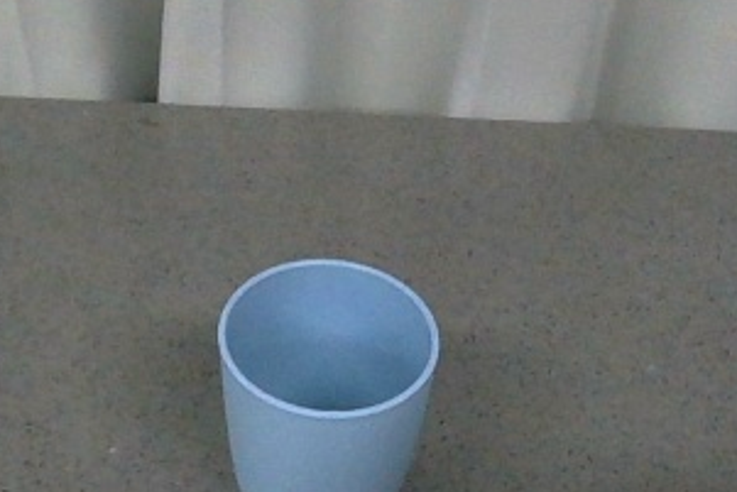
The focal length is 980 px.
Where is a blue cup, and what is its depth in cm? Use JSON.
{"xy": [326, 339], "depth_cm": 39.2}
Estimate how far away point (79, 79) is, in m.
0.679
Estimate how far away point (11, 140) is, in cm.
64.2
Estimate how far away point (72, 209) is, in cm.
57.7
